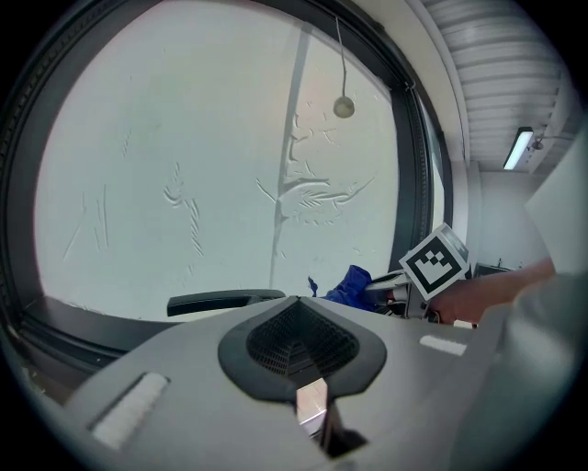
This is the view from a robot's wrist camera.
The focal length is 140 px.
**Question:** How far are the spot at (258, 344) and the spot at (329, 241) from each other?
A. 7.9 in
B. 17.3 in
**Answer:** A. 7.9 in

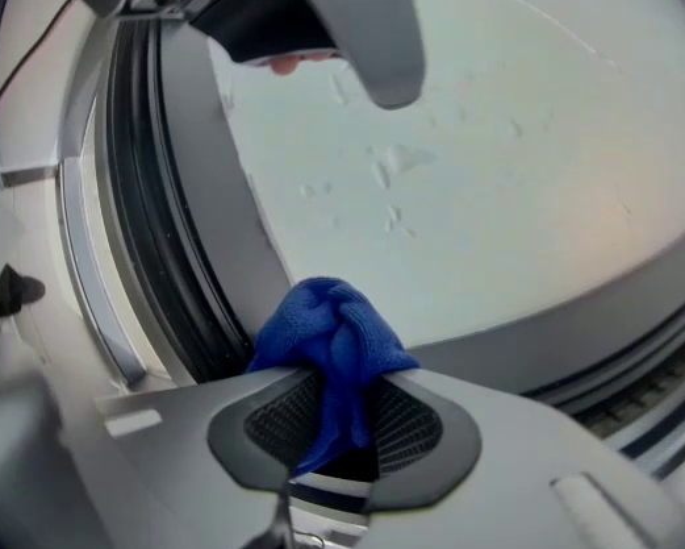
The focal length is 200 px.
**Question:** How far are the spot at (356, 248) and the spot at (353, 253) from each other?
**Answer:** 0.2 in.

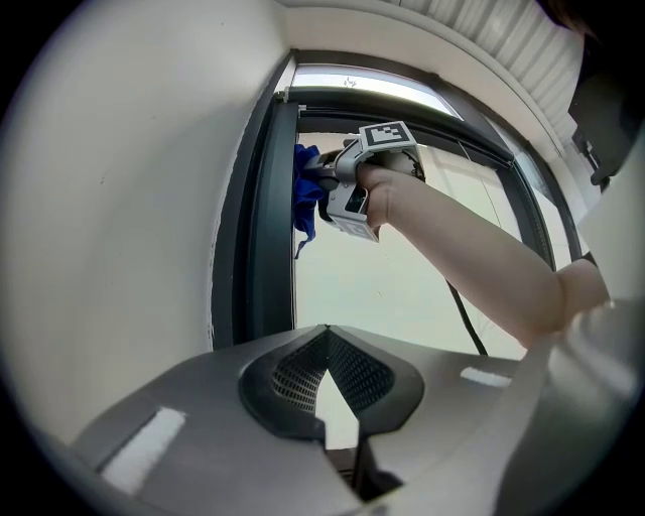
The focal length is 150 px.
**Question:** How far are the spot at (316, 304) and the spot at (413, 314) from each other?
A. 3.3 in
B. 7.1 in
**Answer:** B. 7.1 in

